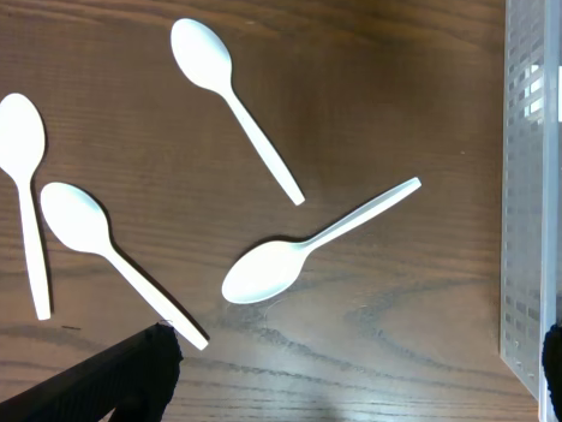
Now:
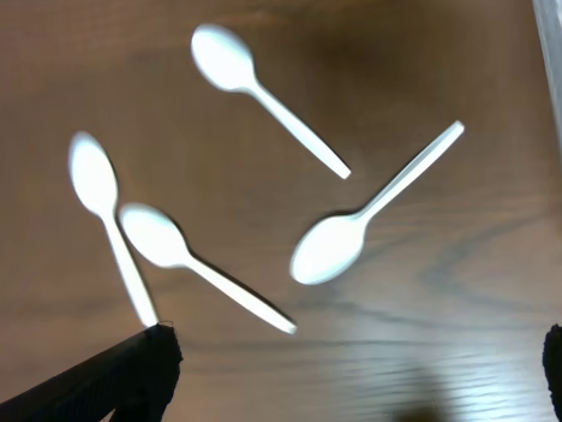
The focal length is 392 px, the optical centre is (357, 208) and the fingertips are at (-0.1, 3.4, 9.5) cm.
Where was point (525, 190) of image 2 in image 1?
[463, 254]
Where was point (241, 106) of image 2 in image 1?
[210, 107]
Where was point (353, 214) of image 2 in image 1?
[299, 242]
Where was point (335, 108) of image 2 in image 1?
[303, 135]
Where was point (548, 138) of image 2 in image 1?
[492, 214]
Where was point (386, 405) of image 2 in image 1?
out of view
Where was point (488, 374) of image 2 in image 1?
out of view
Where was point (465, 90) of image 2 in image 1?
[429, 151]
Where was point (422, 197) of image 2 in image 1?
[367, 240]
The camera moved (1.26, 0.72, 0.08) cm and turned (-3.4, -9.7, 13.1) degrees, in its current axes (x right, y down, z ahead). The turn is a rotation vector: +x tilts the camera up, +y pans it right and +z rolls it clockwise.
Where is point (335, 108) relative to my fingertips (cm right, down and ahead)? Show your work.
Match in image 1: (303, 135)
Lens distortion: small
Without the rotation = (303, 135) rotated by (3.4, 9.7, -13.1) degrees = (351, 119)
Disparity in x = 351 - 335 = 16 px
Pixels from centre = 351 - 357 = -6 px
Depth = (focal length × move right - pixels from centre × move ahead) / disparity = (392 × 1.26 - (-6) × 0.08) / 16 = (493.92 - (-0.48)) / 16 = 494.4 / 16 = 30.9 cm
Right of the camera = (x - centre x) × depth / focal length = (335 - 357) × 30.9 / 392 = -1.7 cm
Down from the camera = (y - centre y) × depth / focal length = (108 - 208) × 30.9 / 392 = -7.9 cm
From the fingertips = (right, down, depth) - fingertips = (-1.7, -7.9, 30.9) - (-0.1, 3.4, 9.5) = (-1.6, -11.3, 21.4) cm
Would closing now pinch that exact spot? no
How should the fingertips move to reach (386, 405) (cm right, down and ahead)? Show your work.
Match in image 1: out of view, so can't triangulate
Depth by eye ≈ 30.7 cm
Right of the camera ≈ 2.2 cm
Down from the camera ≈ 15.6 cm
From the fingertips = (right, down, depth) - fingertips = (2.2, 15.6, 30.7) - (-0.1, 3.4, 9.5) = (2.3, 12.2, 21.2) cm
Would closing now pinch that exact spot? no
